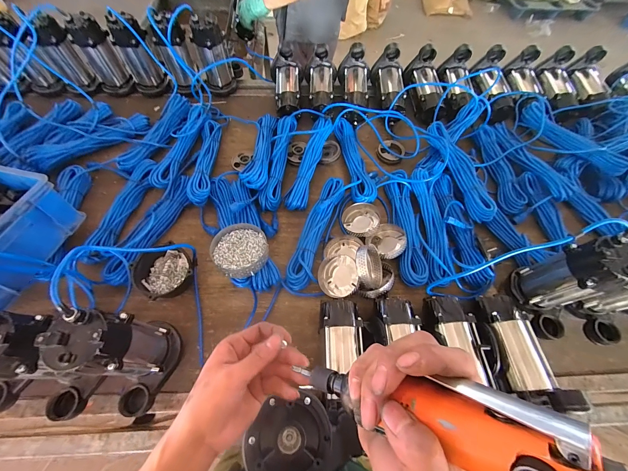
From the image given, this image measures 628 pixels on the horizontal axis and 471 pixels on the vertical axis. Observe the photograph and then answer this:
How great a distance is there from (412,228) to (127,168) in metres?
0.87

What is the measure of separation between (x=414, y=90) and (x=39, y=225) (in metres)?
1.22

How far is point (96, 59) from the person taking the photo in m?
0.93

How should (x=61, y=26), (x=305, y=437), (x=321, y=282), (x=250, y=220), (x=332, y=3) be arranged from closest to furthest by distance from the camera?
(x=305, y=437)
(x=321, y=282)
(x=250, y=220)
(x=61, y=26)
(x=332, y=3)

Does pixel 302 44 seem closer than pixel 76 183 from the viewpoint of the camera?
No

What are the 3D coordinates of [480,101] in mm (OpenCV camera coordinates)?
(547, -440, 885)

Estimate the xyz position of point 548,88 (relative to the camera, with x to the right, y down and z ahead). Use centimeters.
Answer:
(92.4, -58.0, 106.0)

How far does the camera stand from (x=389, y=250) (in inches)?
29.17

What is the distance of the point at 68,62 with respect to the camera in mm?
940

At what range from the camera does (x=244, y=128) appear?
1.00 metres

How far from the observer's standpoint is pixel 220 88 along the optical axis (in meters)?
1.04

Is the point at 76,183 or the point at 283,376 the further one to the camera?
the point at 76,183

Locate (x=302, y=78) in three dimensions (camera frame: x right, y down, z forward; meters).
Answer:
(-0.045, -0.619, 1.060)

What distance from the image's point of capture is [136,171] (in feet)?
2.68

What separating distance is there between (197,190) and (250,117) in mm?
455

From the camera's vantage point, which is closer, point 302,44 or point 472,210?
point 472,210

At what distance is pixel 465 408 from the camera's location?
152mm

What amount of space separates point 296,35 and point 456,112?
0.80 m

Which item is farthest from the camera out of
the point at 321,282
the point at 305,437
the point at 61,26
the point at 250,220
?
the point at 61,26

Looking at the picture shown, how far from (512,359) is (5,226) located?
42.81 inches

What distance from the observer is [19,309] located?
61.0cm

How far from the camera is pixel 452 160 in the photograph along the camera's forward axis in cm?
81.7

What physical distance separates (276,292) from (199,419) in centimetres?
42.8
